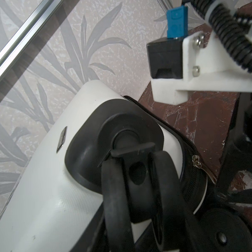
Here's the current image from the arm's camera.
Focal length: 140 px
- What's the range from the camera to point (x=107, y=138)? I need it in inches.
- The depth is 4.2 in.
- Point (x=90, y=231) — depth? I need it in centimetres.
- About 6.3 cm.
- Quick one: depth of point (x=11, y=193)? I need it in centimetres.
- Estimated at 51.7 cm.
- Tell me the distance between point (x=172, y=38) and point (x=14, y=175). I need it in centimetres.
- ~60.6 cm
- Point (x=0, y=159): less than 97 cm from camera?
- Yes.
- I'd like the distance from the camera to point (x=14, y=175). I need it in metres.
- The depth is 0.512 m.
